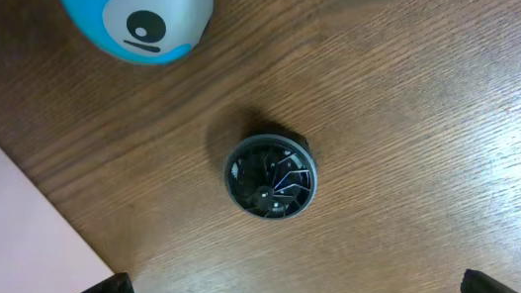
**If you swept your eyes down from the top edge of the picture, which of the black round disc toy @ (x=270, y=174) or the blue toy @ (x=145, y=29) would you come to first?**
The blue toy

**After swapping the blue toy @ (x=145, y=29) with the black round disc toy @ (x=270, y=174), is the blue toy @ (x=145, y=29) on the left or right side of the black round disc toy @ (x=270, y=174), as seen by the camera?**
Right

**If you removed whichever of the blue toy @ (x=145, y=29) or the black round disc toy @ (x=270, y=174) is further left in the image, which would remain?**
The black round disc toy

